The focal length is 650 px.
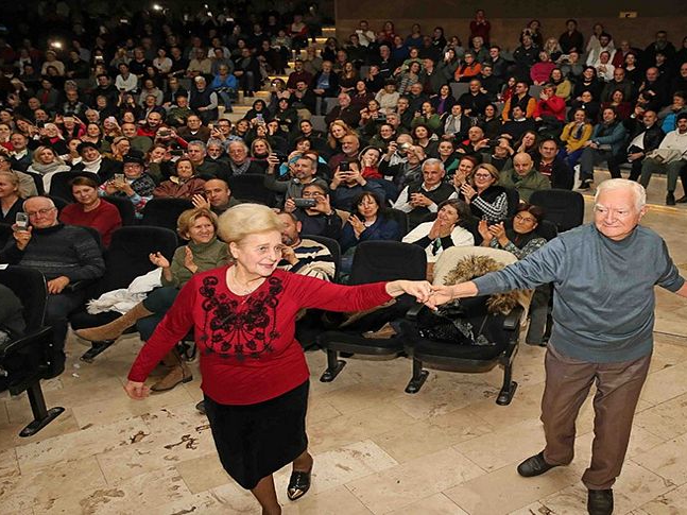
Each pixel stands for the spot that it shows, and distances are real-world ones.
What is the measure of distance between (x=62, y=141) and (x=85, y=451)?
251 inches

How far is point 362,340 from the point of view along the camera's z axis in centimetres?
383

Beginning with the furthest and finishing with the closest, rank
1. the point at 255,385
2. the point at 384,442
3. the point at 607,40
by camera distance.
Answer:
the point at 607,40 → the point at 384,442 → the point at 255,385

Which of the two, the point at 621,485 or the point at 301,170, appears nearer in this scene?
the point at 621,485

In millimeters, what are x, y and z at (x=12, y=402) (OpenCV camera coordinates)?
(-1976, 868, 3952)

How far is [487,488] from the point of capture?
9.62 feet

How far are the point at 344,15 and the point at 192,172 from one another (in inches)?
392

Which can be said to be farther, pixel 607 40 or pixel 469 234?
pixel 607 40

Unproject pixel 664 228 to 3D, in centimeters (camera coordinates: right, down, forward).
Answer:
(337, -30, 673)

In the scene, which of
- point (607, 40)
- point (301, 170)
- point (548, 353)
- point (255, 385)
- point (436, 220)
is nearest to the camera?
point (255, 385)

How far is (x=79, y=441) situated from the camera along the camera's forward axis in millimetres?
3496

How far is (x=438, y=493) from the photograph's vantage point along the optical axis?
292 cm

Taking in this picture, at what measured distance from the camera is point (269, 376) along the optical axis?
226cm

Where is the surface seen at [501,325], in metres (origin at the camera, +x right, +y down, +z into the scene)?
(0.90, 0.39, 3.68)

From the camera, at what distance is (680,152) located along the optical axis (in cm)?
740

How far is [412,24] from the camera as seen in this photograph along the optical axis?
1387cm

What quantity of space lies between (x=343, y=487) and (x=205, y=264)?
1646 millimetres

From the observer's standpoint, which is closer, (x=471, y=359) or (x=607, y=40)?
(x=471, y=359)

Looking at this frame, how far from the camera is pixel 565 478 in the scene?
2.98 m

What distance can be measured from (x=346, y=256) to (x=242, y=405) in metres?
2.53

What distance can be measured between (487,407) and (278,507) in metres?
1.58

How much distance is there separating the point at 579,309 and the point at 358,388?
1846 millimetres

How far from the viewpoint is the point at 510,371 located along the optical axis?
12.0 ft
